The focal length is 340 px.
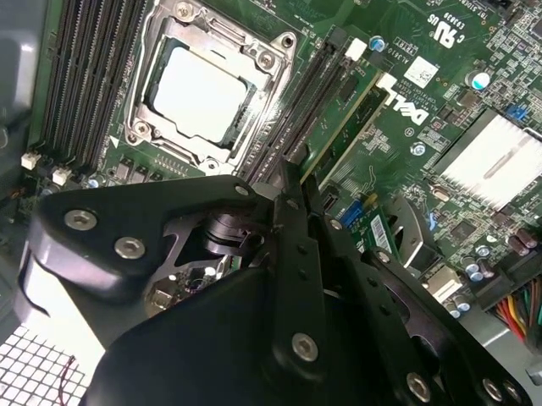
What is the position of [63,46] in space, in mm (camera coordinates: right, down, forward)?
(-113, -84, 182)

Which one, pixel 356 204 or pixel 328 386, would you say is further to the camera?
pixel 356 204

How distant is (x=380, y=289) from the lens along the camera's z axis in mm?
94

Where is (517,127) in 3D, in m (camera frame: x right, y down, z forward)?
(0.128, -0.038, 0.171)

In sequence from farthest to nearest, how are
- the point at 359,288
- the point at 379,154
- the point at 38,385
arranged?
1. the point at 38,385
2. the point at 379,154
3. the point at 359,288

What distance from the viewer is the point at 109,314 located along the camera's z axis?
0.07m

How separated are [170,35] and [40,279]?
0.14 m

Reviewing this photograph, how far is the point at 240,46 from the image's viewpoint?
17.0cm

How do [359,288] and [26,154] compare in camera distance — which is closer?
[359,288]

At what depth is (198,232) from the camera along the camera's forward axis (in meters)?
0.11

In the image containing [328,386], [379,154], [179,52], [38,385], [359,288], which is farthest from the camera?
[38,385]

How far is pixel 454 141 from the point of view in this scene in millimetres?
187

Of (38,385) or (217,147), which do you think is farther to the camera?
(38,385)

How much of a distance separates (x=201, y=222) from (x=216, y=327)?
46mm

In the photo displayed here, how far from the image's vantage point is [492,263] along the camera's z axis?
22.4 centimetres

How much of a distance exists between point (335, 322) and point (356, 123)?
0.362 feet

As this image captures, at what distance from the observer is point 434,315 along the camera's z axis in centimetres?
9.9

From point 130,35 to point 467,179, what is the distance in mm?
197

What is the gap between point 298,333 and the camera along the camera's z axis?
66 millimetres

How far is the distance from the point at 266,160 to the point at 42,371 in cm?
40.8

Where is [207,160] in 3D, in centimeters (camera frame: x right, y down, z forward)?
(-3.8, -2.5, 20.5)

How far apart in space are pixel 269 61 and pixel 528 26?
0.403ft

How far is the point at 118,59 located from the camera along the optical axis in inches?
7.20
